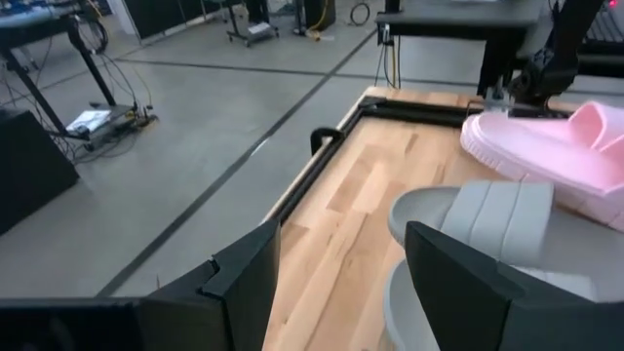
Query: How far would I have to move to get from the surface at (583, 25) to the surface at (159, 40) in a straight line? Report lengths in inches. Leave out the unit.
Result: 215.9
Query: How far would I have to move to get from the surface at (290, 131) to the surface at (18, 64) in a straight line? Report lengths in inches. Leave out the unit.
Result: 78.6
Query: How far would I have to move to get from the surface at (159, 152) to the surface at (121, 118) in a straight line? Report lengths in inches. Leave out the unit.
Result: 27.9
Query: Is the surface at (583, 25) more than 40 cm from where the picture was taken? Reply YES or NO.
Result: YES
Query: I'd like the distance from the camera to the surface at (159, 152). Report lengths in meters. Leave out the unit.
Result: 2.465
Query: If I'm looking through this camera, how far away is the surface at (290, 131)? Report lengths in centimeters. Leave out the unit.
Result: 246.7
